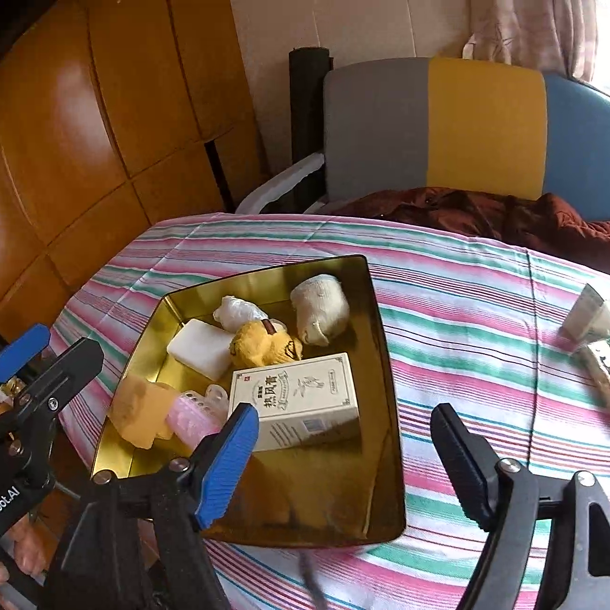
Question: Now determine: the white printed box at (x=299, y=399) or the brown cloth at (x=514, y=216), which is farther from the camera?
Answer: brown cloth

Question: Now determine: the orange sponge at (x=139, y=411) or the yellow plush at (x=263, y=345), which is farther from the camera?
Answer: yellow plush

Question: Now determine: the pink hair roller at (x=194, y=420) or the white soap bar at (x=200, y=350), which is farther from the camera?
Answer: white soap bar

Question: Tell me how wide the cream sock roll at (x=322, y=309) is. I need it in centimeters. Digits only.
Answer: 5.5

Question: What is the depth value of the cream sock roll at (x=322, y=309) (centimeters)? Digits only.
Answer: 27.9

